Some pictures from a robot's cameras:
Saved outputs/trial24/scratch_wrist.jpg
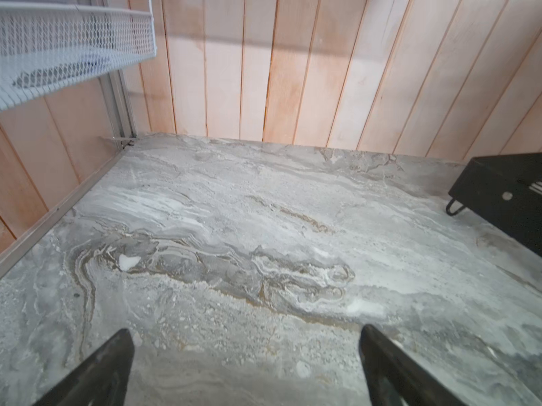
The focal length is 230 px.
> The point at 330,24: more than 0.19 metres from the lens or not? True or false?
True.
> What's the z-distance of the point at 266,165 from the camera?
Approximately 0.391 metres.
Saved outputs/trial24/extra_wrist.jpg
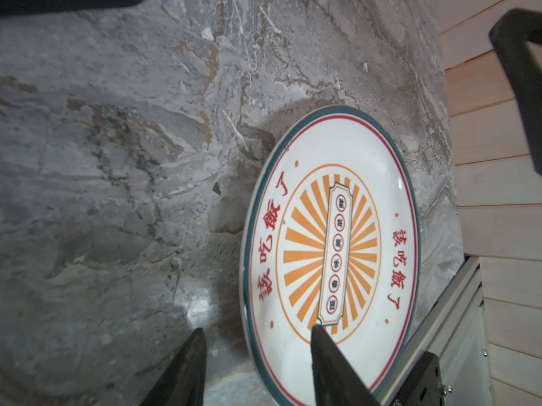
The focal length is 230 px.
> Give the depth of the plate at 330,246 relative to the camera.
Approximately 0.152 metres.
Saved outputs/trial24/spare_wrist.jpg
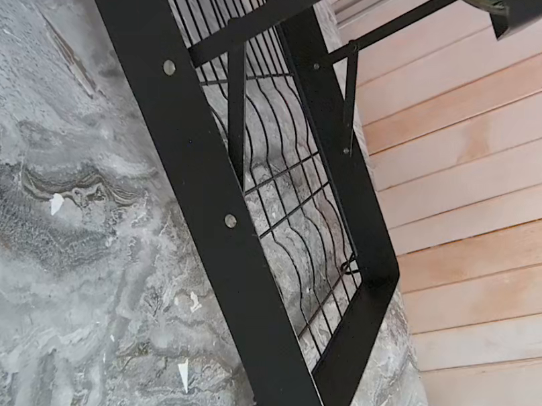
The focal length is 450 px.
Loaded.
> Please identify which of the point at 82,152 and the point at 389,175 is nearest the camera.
The point at 82,152.
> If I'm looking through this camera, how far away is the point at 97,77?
Approximately 0.307 metres.
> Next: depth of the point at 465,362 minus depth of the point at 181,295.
Approximately 0.455 metres.
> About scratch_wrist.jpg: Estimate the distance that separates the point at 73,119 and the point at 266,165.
Approximately 0.318 metres.
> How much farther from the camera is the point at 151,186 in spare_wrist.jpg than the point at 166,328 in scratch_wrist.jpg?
0.153 metres.
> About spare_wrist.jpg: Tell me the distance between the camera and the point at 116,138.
Approximately 0.306 metres.
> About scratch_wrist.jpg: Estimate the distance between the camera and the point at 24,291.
Approximately 0.171 metres.
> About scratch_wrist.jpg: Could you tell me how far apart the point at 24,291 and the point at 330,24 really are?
Approximately 0.516 metres.
